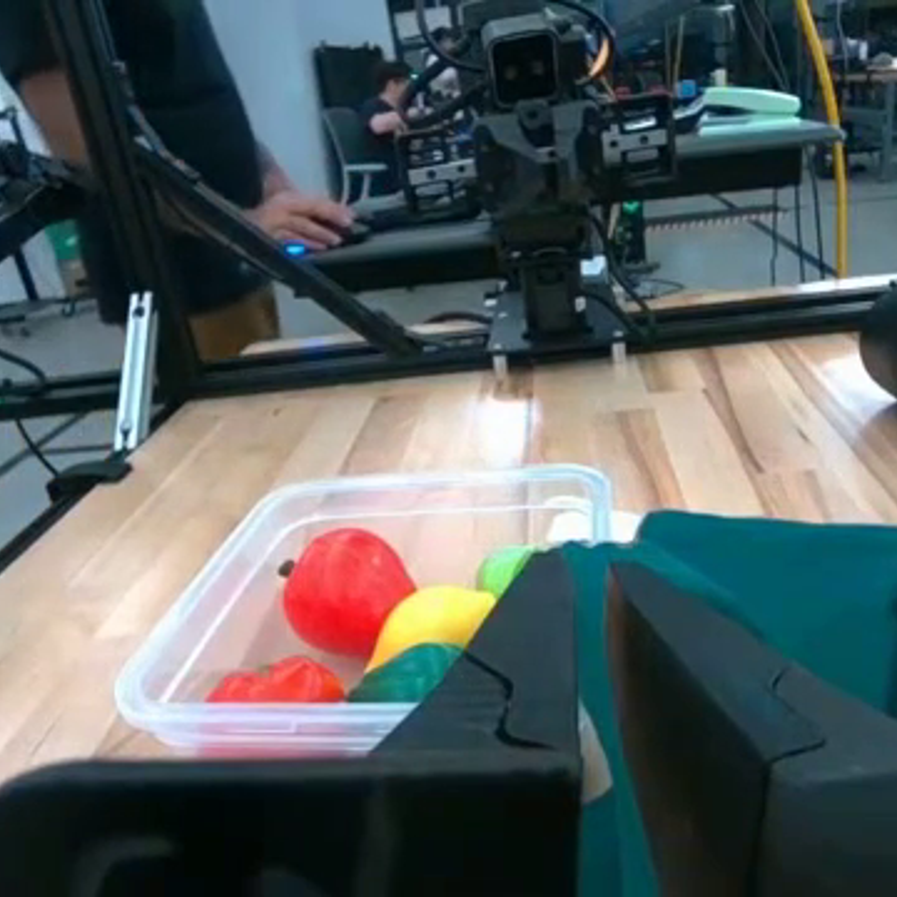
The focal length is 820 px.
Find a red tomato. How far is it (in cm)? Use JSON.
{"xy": [295, 681], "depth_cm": 30.0}
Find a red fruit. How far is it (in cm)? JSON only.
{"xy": [350, 584], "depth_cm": 35.4}
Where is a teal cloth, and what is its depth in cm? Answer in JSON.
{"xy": [855, 596], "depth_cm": 35.7}
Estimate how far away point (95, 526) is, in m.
0.551
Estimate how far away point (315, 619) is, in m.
0.361
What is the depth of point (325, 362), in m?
0.777
